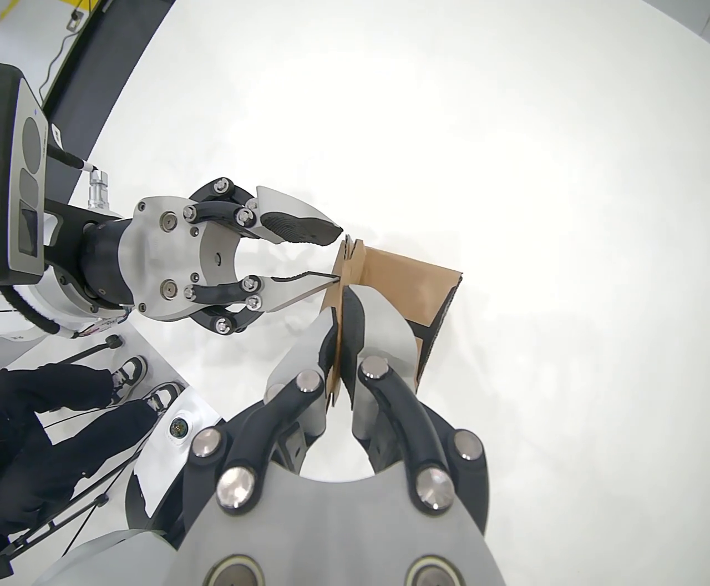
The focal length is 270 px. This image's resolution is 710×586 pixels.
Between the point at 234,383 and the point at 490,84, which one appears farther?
the point at 234,383

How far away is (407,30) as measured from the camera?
256 mm

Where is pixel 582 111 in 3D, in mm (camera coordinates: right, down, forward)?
(219, -164, 217)

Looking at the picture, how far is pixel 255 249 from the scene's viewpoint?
0.987 feet

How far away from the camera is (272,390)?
8.2 cm

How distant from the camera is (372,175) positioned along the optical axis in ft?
0.876

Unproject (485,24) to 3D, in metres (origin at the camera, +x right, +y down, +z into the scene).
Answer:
(0.143, -0.266, 0.237)

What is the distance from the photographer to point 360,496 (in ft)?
0.197

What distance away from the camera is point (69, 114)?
2.087ft

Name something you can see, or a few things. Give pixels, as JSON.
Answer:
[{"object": "carton", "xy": [399, 283]}]

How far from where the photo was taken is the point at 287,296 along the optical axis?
158mm

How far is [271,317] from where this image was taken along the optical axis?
29.5 centimetres

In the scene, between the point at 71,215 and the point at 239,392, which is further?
the point at 239,392

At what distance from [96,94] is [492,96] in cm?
89.6

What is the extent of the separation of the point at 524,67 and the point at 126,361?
135.1cm

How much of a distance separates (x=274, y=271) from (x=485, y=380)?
0.775 ft

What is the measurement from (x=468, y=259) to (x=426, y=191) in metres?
0.077

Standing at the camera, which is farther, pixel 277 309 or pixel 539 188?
pixel 539 188
